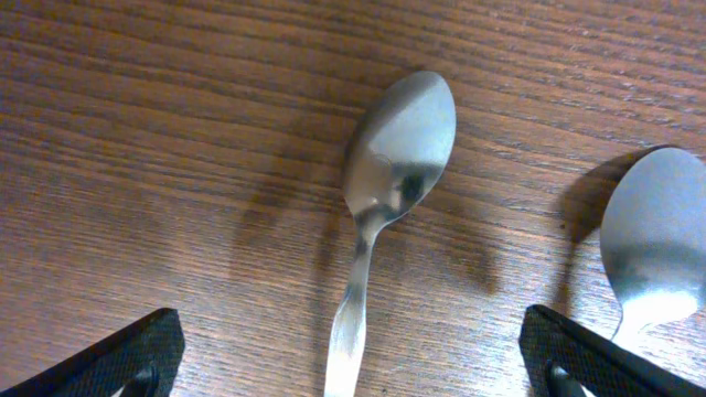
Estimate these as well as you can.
The straight-line distance between the gripper tips and the spoon near (398,150) is 0.048 meters.
